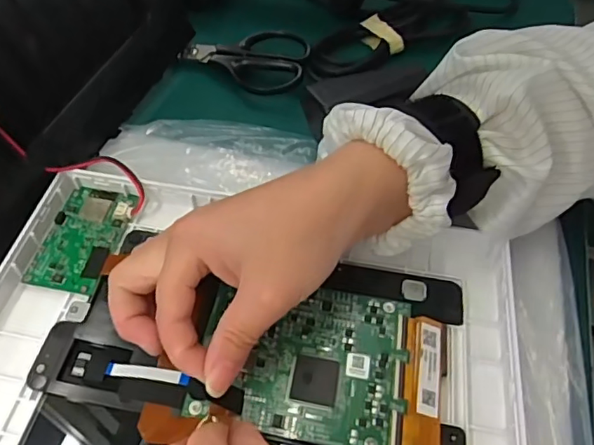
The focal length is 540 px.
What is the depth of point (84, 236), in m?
0.293
